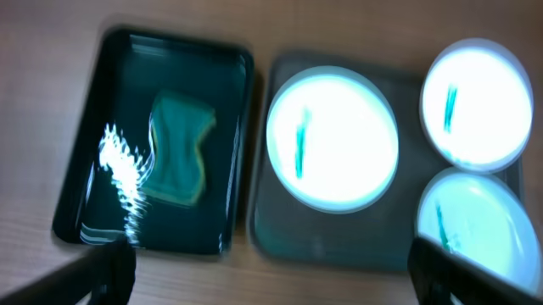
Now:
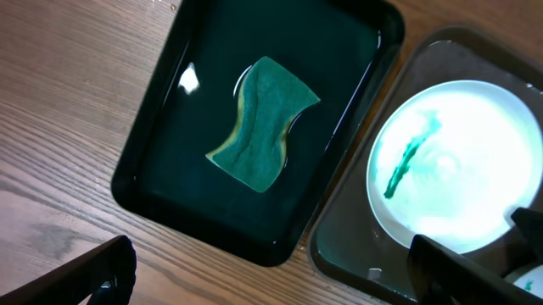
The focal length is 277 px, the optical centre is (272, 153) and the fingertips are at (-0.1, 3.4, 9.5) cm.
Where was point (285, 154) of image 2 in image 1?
[203, 168]
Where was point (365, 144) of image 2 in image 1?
[262, 143]
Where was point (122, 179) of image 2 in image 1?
[63, 227]
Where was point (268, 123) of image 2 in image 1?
[179, 145]
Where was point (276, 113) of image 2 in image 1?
[183, 137]
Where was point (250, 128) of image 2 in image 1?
[166, 153]
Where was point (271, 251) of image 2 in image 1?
[218, 245]
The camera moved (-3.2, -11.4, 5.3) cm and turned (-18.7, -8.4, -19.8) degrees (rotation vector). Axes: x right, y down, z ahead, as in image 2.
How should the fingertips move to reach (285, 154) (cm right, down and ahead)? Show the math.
In image 1: (203, 168)
Lens distortion: small
With the camera's turn undone = (203, 168) rotated by (18.7, 8.4, 19.8) degrees = (257, 60)
Shift in y = 60 - 154 = -94 px
Pixels from centre = 60 - 153 = -93 px
Depth = (focal length × move down - pixels from centre × move ahead) / shift = (277 × (-11.4) - (-93) × 5.3) / (-94) = (-3157.8 - (-492.9)) / (-94) = -2664.9 / (-94) = 28.4 cm
Right of the camera = (x - centre x) × depth / focal length = (285 - 272) × 28.4 / 277 = 1.3 cm
Down from the camera = (y - centre y) × depth / focal length = (154 - 153) × 28.4 / 277 = 0.1 cm
From the fingertips = (right, down, depth) - fingertips = (1.3, 0.1, 28.4) - (-0.1, 3.4, 9.5) = (1.4, -3.3, 18.9) cm
Between the fingers? no
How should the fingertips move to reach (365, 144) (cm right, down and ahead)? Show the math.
In image 1: (262, 143)
Lens distortion: small
With the camera's turn undone = (262, 143) rotated by (18.7, 8.4, 19.8) degrees = (324, 54)
Shift in y = 54 - 144 = -90 px
Pixels from centre = 54 - 153 = -99 px
Depth = (focal length × move down - pixels from centre × move ahead) / shift = (277 × (-11.4) - (-99) × 5.3) / (-90) = (-3157.8 - (-524.7)) / (-90) = -2633.1 / (-90) = 29.3 cm
Right of the camera = (x - centre x) × depth / focal length = (365 - 272) × 29.3 / 277 = 9.8 cm
Down from the camera = (y - centre y) × depth / focal length = (144 - 153) × 29.3 / 277 = -1.0 cm
From the fingertips = (right, down, depth) - fingertips = (9.8, -1.0, 29.3) - (-0.1, 3.4, 9.5) = (9.9, -4.4, 19.8) cm
Between the fingers? no
